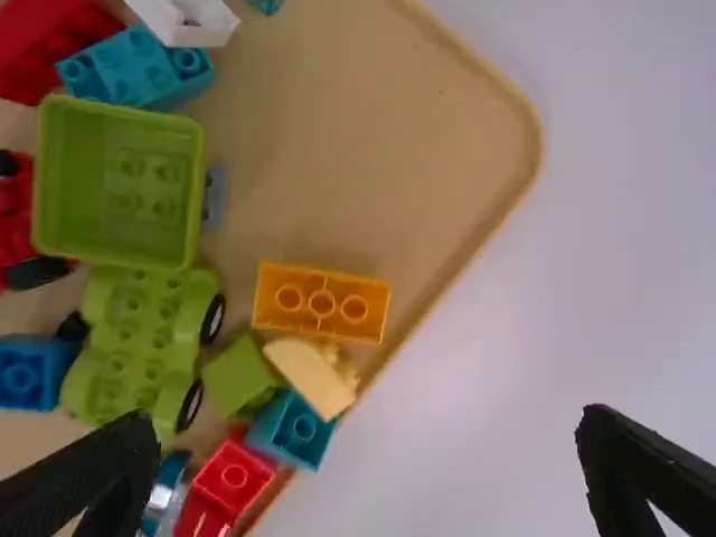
- Measured side to side, is the orange plastic brick larger than 0.064 m?
Options: Yes | No
- No
- What size is the orange plastic brick along its longest edge?
Options: 0.06 m | 0.05 m | 0.09 m | 0.03 m
- 0.06 m
- How far does the camera sit from the tan parts tray?
Options: 0.22 m | 0.43 m
- 0.22 m
